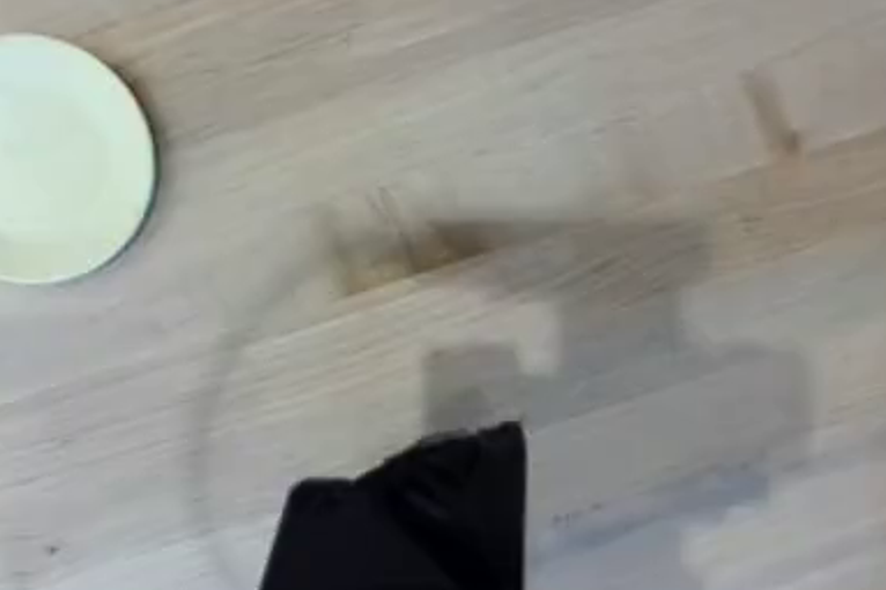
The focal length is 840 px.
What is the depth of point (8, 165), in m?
0.40
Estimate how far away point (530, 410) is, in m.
0.42
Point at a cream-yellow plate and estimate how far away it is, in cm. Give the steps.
Position in the image: (31, 158)
Opposite edges: (28, 33), (28, 283)
Span in pixels = 283 - 33 = 250 px
Real span ~ 11.6 cm
Distance = focal length * real span / span in pixels = 840 * 11.6 / 250 = 39.0 cm
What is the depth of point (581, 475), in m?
0.43
